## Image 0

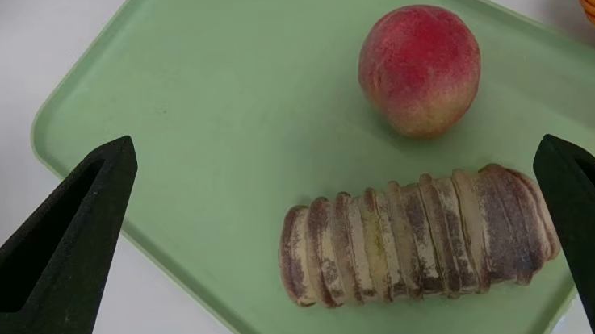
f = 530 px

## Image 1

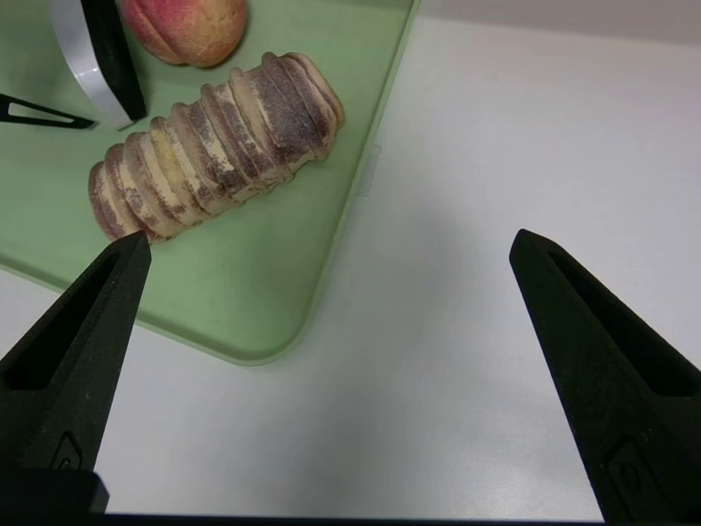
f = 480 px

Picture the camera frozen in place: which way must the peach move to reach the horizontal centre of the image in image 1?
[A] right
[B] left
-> A
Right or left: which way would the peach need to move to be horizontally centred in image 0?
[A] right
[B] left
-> B
